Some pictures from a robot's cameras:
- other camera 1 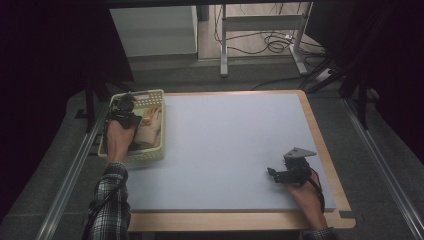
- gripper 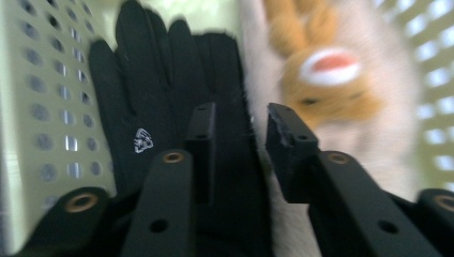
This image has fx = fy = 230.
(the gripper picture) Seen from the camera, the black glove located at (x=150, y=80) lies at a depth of 15.0 centimeters.
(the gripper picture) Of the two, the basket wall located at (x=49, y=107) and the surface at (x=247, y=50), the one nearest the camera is the basket wall located at (x=49, y=107).
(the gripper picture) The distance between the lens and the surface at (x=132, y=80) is 15.1 centimeters.
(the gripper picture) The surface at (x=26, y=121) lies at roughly 10.8 centimeters from the camera.
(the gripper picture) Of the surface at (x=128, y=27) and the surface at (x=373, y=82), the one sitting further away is the surface at (x=128, y=27).
